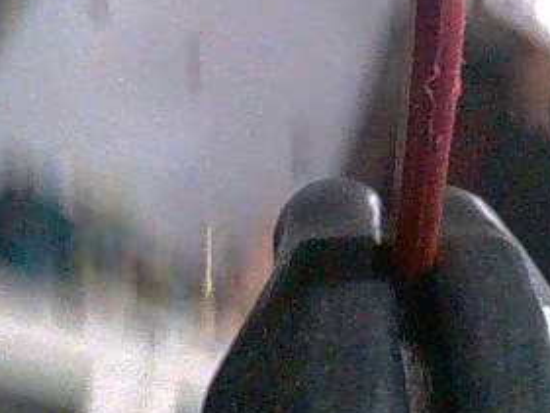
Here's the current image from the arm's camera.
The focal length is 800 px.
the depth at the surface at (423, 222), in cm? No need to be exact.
7 centimeters

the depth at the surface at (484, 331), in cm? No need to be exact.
6 centimeters

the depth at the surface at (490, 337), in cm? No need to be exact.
6 centimeters

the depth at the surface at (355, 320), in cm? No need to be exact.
7 centimeters

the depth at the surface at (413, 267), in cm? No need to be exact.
7 centimeters

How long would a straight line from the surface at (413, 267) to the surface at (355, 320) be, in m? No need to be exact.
0.01 meters

